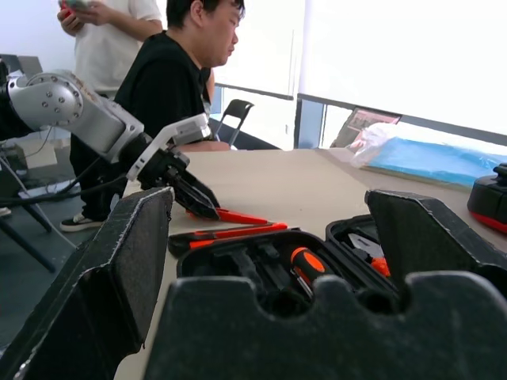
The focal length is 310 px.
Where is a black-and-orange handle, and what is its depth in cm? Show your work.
Pixel: (309, 265)
Endpoints: (300, 276), (318, 257)
Size in the image = sqrt((318 - 300)^2 + (276 - 257)^2) = 26 px
Actual size: about 2.3 cm
Distance from the camera = focal length * actual size / size in the image = 310 * 2.3 / 26 = 27.4 cm
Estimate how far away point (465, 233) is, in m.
0.064
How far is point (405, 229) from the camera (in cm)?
8.0
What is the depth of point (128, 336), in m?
0.066
